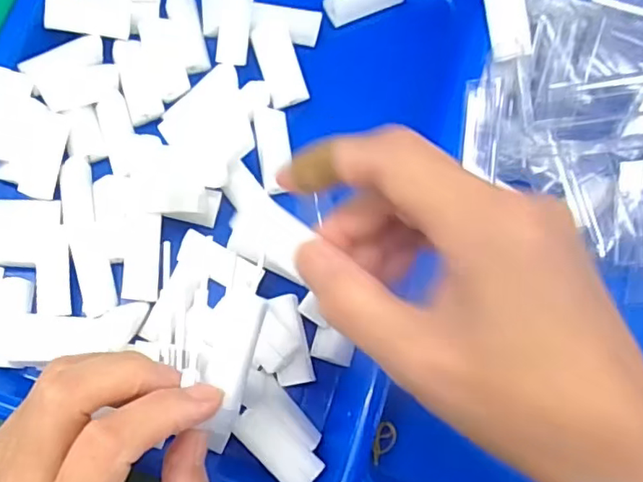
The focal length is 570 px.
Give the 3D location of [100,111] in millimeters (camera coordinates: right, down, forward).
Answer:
(-125, -73, 304)

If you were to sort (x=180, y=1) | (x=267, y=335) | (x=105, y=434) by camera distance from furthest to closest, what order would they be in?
(x=180, y=1)
(x=267, y=335)
(x=105, y=434)

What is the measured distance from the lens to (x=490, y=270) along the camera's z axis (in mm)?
173

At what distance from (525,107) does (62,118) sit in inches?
9.65

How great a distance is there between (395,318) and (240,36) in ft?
0.685

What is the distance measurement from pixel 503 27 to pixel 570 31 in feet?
0.108

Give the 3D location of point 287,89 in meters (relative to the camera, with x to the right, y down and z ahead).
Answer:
(-0.022, -0.085, 0.330)

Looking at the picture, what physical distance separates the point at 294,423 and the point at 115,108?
19.6 centimetres

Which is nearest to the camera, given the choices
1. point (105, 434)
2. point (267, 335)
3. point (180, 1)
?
point (105, 434)

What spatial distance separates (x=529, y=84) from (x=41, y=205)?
0.265 m

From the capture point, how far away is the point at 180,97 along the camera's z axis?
1.029ft

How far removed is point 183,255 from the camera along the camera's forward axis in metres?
0.288

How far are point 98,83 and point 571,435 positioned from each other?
0.899 ft

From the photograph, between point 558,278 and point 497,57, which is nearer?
point 558,278

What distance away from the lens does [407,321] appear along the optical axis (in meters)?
0.184

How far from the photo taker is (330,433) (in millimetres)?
284

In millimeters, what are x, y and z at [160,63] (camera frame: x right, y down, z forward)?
(-91, -99, 312)

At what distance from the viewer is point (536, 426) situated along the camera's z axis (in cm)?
17.6

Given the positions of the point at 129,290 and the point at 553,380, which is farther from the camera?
the point at 129,290

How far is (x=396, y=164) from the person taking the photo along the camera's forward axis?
0.185m

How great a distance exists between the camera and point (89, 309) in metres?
0.271

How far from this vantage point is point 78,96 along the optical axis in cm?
29.7
